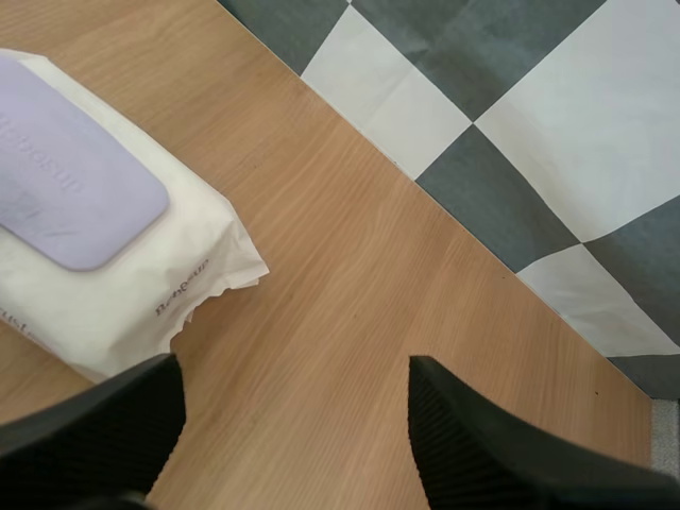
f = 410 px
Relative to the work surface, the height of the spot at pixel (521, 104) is 0.120 m.
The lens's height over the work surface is 0.279 m.
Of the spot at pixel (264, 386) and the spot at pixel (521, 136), the spot at pixel (264, 386) is lower.
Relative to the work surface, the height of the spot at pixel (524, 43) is 0.150 m.
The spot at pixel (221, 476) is 0.000 m above the work surface.
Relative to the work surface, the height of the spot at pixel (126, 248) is 0.067 m.
